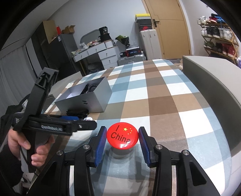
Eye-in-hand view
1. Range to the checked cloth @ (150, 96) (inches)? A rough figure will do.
9 in, roughly.
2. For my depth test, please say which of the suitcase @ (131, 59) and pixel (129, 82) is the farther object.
Looks like the suitcase @ (131, 59).
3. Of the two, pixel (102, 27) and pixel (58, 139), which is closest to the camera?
Pixel (58, 139), it seems.
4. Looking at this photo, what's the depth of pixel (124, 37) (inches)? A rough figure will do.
Pixel (124, 37) sits about 58 in away.
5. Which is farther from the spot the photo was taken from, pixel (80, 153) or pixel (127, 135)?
I'd go with pixel (127, 135).
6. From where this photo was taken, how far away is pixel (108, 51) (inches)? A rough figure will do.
Roughly 60 in.
